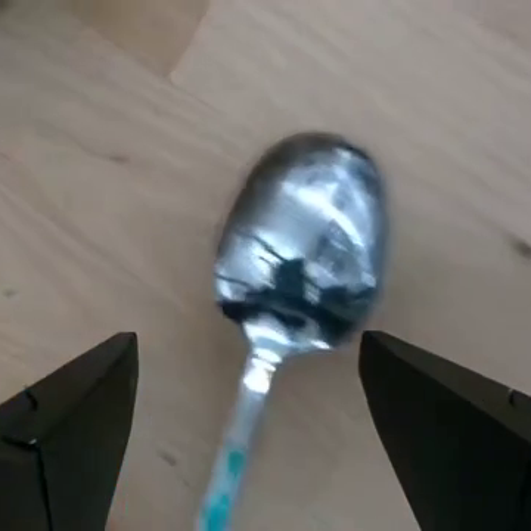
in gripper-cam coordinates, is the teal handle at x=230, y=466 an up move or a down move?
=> down
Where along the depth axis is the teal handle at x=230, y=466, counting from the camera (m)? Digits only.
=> 0.122
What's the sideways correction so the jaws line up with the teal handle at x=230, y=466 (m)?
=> 0.003 to the left
